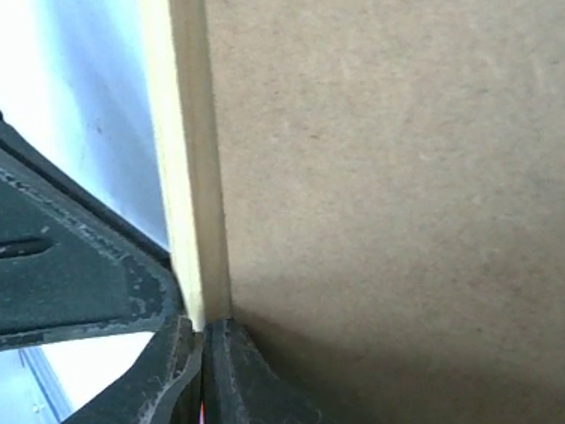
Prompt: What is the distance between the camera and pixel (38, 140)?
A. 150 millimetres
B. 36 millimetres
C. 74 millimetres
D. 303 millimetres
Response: D

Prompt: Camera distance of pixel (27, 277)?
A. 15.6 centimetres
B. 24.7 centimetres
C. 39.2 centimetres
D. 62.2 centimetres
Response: A

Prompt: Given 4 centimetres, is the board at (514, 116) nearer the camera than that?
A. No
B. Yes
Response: A

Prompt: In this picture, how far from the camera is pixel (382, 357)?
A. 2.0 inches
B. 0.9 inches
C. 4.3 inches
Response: C

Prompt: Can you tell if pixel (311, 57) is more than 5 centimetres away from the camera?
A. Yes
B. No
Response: A

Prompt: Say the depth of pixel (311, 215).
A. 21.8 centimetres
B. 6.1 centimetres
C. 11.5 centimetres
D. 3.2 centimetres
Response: C

